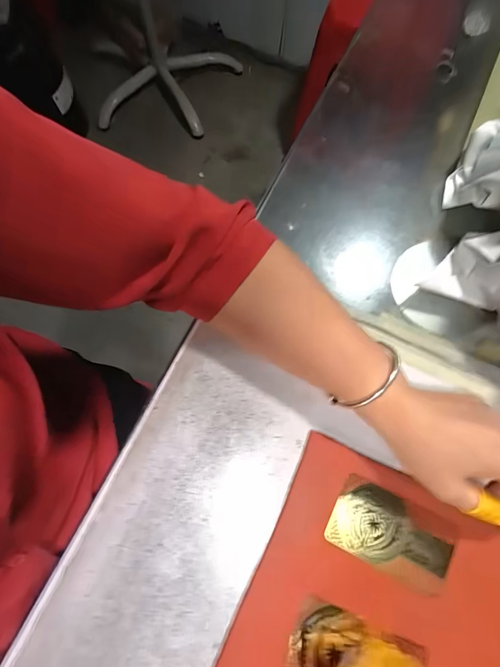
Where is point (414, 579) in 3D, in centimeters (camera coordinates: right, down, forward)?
(11.4, 17.0, 24.4)

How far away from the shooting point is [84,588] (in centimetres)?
25.3

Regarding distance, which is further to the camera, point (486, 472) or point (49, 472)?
point (49, 472)

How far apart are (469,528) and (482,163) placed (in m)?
0.30

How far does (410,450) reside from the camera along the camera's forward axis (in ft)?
0.78

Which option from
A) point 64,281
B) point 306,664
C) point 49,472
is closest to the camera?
point 64,281

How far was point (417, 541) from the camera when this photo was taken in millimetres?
250

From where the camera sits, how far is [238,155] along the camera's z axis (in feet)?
4.57

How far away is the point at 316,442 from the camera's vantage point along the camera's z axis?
0.900 feet

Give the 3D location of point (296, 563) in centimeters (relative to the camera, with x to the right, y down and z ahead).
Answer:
(3.3, 16.1, 25.1)

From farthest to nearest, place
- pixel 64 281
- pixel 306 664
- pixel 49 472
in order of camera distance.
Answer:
1. pixel 49 472
2. pixel 306 664
3. pixel 64 281

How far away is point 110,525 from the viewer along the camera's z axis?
0.26 meters

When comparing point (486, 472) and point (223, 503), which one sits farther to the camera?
point (223, 503)

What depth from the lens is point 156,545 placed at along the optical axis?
0.26 metres

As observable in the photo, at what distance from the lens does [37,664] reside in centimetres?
24.3

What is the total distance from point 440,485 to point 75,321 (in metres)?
1.13

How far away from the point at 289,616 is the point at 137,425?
6.68 inches

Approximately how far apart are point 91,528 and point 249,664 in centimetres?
14.0

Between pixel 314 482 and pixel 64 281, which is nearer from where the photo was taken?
pixel 64 281

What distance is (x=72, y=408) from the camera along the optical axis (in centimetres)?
42.3

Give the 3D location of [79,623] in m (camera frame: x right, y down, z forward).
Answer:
(-0.115, 0.195, 0.248)

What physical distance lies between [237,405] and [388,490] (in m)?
0.13

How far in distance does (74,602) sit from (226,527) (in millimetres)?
112
